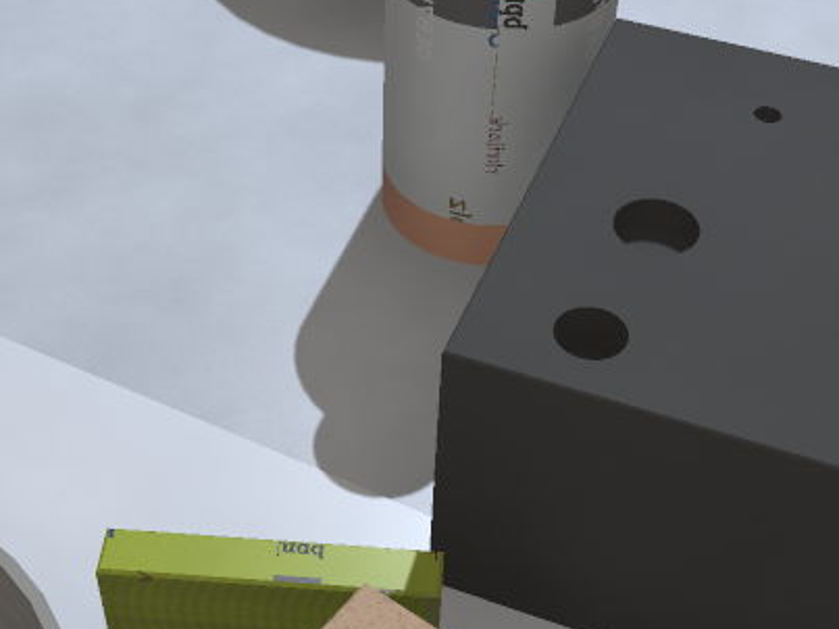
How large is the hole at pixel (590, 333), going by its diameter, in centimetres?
1.5 cm
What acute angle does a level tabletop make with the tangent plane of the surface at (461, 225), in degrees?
89 deg
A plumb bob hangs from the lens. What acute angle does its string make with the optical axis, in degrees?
46 deg
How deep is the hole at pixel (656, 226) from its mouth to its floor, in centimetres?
0.8 cm
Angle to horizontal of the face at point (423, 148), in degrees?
90 deg
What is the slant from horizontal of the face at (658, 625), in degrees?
90 deg
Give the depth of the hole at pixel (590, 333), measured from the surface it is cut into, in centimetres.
1.2 cm
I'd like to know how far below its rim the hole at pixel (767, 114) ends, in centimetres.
0.3 cm
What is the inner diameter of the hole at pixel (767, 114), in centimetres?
0.6 cm
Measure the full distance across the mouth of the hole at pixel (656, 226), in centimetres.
1.8 cm
